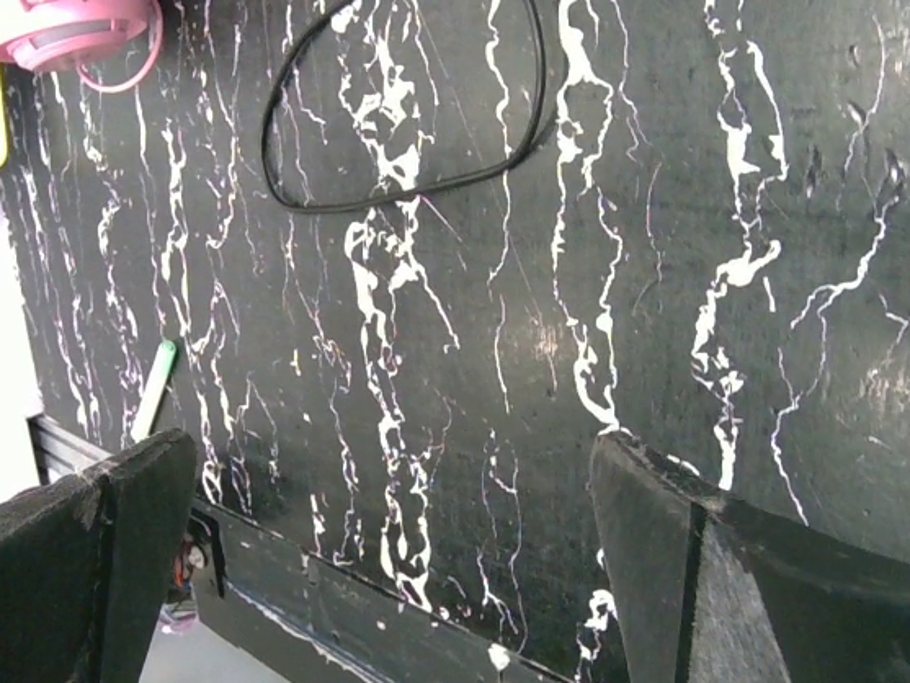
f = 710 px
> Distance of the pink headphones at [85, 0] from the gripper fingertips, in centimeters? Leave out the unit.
36.5
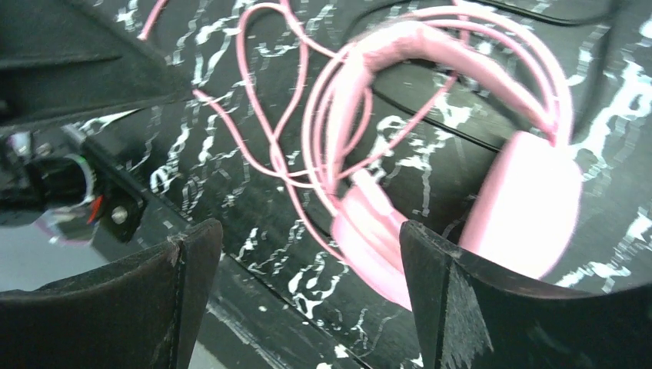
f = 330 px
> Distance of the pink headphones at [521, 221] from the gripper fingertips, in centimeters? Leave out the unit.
11.4
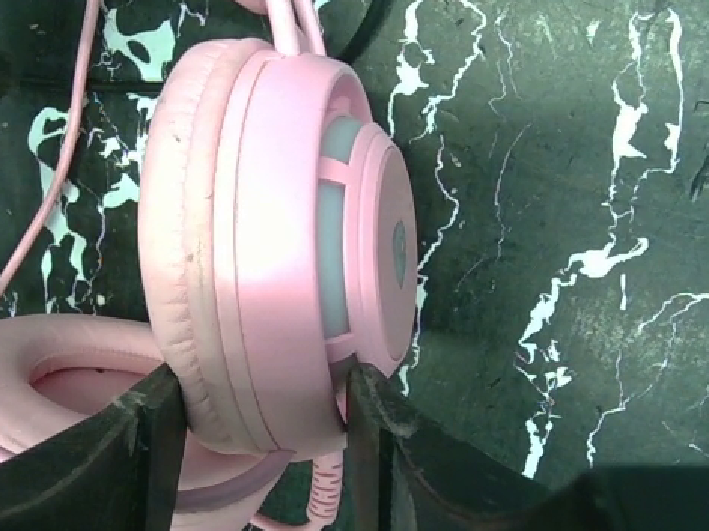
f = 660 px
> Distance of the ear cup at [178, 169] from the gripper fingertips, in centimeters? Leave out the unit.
5.1
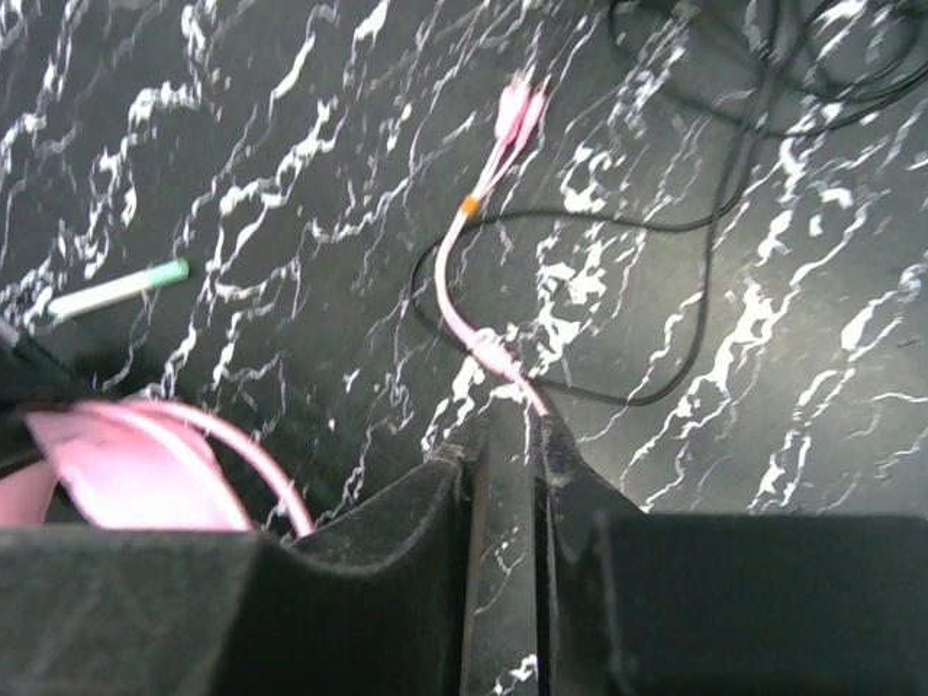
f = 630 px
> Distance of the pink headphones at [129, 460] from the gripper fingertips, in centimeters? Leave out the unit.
15.7
